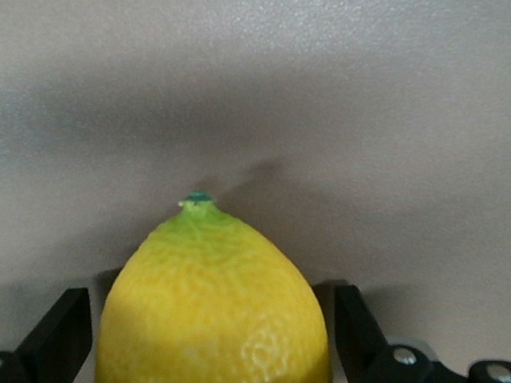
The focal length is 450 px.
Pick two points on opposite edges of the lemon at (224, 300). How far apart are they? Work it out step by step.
Real size ≈ 5.7 cm
Edges: (106, 300), (316, 300)
Size in the image = 316 − 106 = 210 px
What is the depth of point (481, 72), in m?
0.130
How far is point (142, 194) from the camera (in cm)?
14.0
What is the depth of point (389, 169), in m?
0.136
